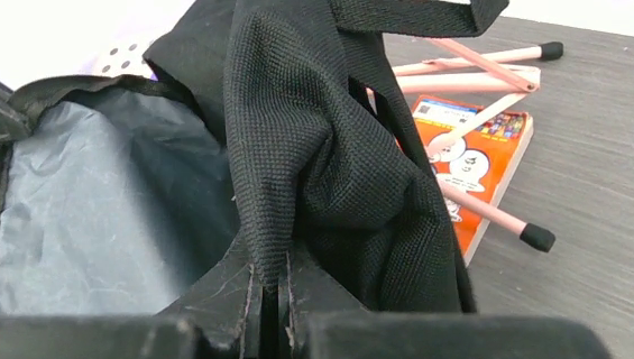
deeper object, point [77, 183] vs the orange book at [477, 148] = The orange book at [477, 148]
depth of point [44, 320] = 0.033m
line length point [77, 183] to point [40, 88] = 0.065m
point [318, 306] depth (from camera) = 0.084m
